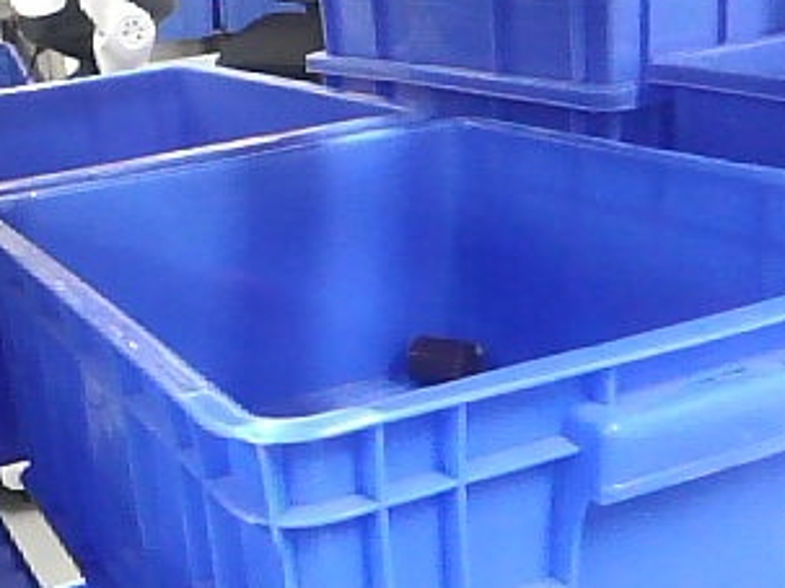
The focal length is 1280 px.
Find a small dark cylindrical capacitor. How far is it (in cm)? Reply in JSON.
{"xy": [449, 356], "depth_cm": 77.2}
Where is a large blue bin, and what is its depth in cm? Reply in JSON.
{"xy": [384, 558], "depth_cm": 36.3}
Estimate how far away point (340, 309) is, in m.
0.80
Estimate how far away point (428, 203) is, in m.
0.79
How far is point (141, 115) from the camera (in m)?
1.14
